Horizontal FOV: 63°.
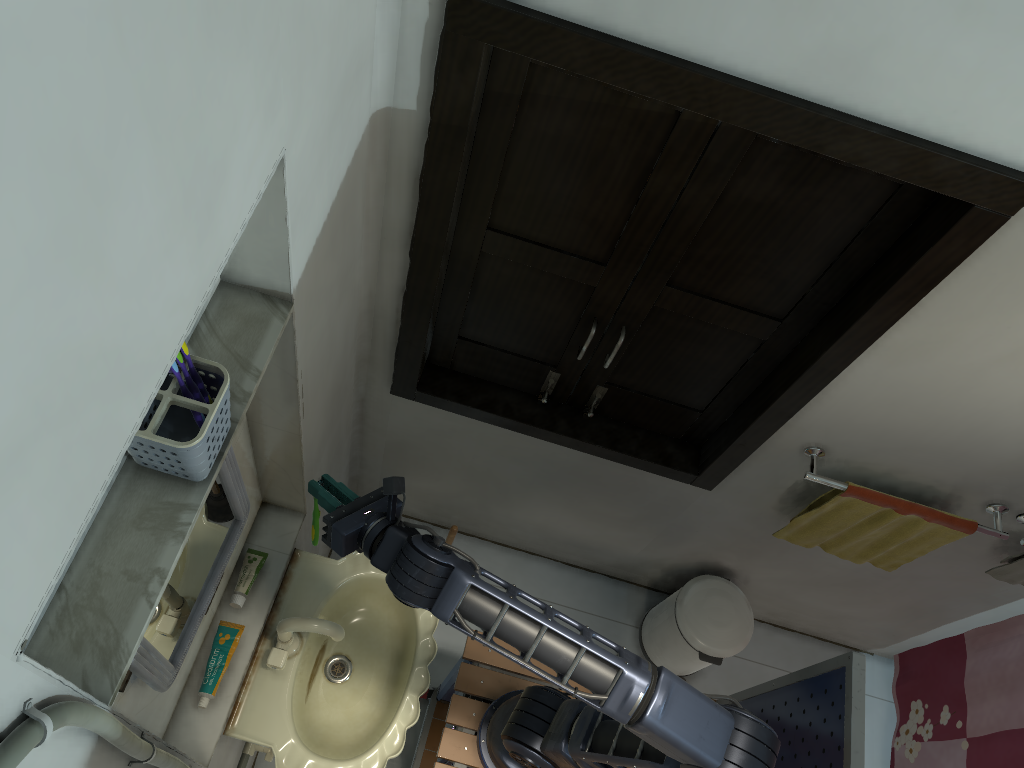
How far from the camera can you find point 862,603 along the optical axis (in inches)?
101.93

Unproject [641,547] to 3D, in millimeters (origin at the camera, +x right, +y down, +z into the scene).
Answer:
(408, 515, 2619)

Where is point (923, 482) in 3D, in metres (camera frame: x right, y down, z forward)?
(0.944, 0.226, 1.906)

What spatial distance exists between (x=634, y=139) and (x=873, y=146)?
1.218 ft

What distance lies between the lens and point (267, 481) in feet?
5.975

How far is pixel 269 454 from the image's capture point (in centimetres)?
168.6

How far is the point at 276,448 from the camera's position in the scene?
5.416 ft

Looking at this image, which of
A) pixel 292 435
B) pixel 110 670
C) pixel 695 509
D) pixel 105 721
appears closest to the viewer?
pixel 105 721

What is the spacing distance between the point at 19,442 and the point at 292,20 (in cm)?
49.5

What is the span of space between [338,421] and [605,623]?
4.299 feet

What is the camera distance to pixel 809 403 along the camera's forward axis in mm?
1746

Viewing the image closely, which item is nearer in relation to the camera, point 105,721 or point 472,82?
point 105,721

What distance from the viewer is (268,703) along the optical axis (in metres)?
1.767

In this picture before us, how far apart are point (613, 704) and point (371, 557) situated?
379 mm

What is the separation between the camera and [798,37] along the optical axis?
3.500ft

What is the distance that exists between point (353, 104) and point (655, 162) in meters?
0.511

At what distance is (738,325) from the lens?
1.688 metres

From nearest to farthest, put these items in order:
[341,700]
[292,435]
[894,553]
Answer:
[292,435], [341,700], [894,553]

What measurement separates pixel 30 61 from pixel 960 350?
150.5 cm

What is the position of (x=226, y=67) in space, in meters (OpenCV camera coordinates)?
(-0.239, -0.265, 0.696)

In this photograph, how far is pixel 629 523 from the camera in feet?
8.148

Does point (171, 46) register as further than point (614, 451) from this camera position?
No

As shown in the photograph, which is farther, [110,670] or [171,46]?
[110,670]
